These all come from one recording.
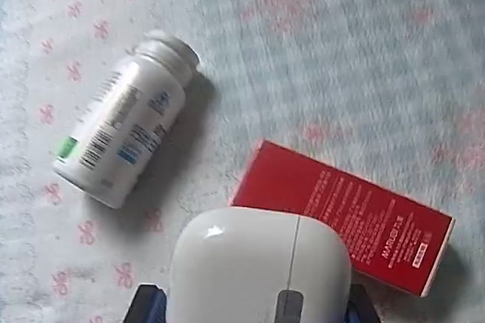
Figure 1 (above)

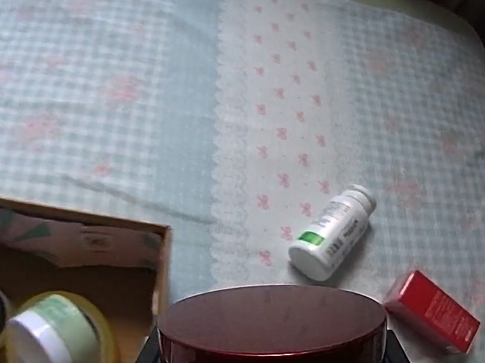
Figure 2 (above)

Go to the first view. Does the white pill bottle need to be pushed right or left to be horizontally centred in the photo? Right.
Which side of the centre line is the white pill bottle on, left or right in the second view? Right.
